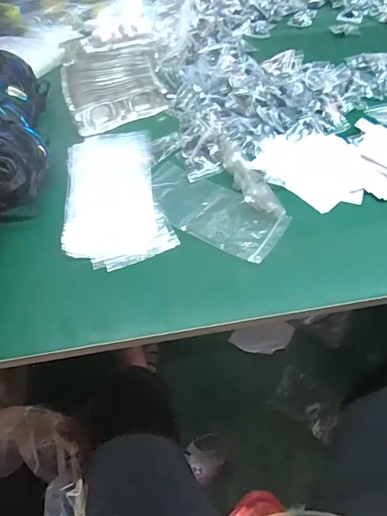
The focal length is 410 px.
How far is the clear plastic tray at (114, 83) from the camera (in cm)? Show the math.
Edges: (61, 89), (163, 89)
Real span ≈ 17.4 cm
Apparent span = 163 - 61 = 102 px
Distance from the camera = focal length * real span / apparent span = 410 * 17.4 / 102 = 69.9 cm
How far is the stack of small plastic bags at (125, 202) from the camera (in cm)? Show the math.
Edges: (118, 133), (118, 269)
Real span ≈ 19.1 cm
Apparent span = 269 - 133 = 136 px
Distance from the camera = focal length * real span / apparent span = 410 * 19.1 / 136 = 57.6 cm
